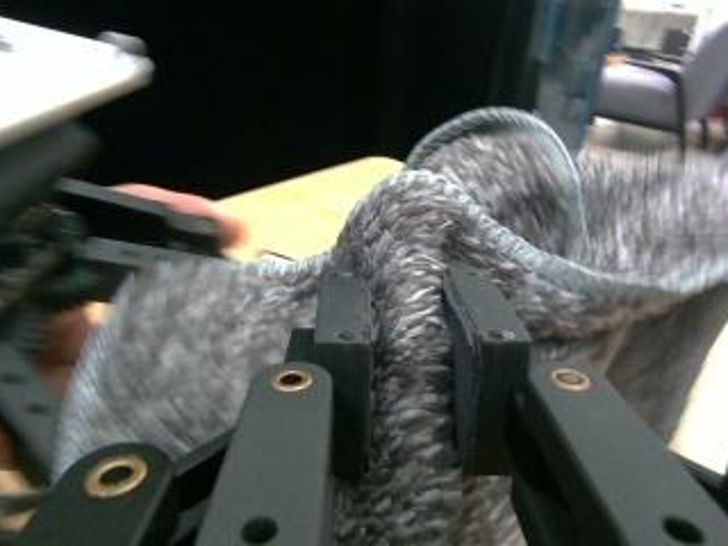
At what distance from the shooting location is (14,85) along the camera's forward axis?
0.309 feet

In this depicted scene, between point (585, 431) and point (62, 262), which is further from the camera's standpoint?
point (62, 262)

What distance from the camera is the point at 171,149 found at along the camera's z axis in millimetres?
1096

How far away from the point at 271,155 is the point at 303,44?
0.293 metres

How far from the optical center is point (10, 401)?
0.114 meters

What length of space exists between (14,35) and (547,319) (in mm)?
125

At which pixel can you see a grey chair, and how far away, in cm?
(674,87), 260.3 cm

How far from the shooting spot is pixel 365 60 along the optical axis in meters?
1.408

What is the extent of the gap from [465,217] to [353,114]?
145.2 centimetres

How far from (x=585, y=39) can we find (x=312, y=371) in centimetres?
192.6

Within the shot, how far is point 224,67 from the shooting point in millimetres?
1121

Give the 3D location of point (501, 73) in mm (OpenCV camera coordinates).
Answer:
(376, -544, 1347)

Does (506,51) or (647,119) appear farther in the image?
(647,119)

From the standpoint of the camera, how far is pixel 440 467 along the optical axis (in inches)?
3.30

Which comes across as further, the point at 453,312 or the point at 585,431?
the point at 453,312

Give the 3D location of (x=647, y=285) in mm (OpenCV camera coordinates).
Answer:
(61, 3, 106)

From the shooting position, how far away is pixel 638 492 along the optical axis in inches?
2.04

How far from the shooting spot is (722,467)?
279mm
